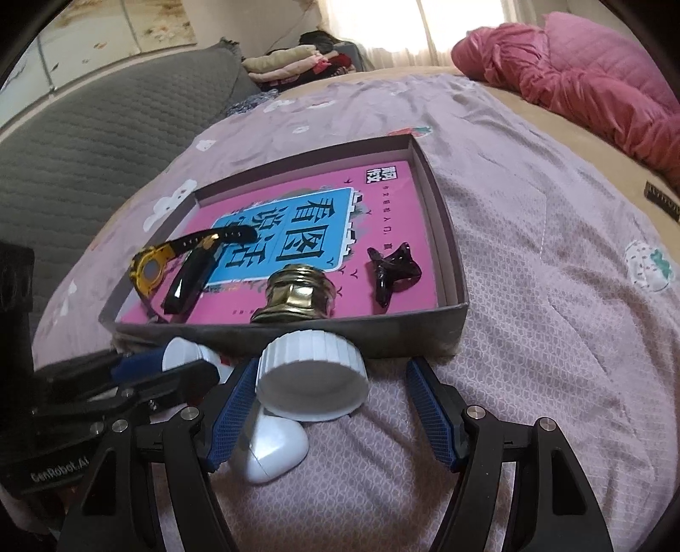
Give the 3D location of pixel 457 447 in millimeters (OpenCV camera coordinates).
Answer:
(36, 46, 62)

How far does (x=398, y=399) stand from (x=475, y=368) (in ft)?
0.13

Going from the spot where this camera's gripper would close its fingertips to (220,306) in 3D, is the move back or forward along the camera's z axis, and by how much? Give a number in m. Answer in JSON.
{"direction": "forward", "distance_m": 0.050}

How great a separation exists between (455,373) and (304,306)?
7.8 cm

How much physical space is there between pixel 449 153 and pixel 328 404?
0.913ft

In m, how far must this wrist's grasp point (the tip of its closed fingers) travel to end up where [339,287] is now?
0.05

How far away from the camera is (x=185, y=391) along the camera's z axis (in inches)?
4.11

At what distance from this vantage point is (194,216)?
0.32 meters

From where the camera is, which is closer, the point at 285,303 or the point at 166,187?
the point at 285,303

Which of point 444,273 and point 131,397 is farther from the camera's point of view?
point 444,273

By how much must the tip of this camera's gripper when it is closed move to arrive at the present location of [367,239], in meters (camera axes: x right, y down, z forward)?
(0.021, -0.073, 0.052)

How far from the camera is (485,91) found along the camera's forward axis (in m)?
0.38

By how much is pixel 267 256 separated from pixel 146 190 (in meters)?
0.67

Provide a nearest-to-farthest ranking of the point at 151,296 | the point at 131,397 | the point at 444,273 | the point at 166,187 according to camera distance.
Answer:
the point at 131,397 < the point at 444,273 < the point at 151,296 < the point at 166,187

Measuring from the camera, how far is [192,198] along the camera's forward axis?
0.32 meters

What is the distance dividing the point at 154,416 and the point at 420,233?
0.19m

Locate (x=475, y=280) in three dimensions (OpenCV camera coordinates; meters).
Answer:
(0.082, -0.006, 0.138)

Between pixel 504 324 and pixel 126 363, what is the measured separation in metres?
0.21

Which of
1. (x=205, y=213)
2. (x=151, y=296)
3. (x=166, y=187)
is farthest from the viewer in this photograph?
(x=166, y=187)

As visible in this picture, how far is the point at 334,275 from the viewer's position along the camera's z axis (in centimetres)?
16.6

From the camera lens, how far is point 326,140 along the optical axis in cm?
36.5

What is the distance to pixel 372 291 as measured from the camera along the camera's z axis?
14.9 cm

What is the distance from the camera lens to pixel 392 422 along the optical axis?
0.11 m

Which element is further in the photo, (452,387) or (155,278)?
(155,278)

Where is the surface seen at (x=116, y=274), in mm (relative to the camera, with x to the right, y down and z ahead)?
(-345, -27, 307)

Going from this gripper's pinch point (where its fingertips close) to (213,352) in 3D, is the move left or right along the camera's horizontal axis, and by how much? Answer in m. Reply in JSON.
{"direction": "left", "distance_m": 0.070}

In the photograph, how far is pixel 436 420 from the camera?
7.7cm
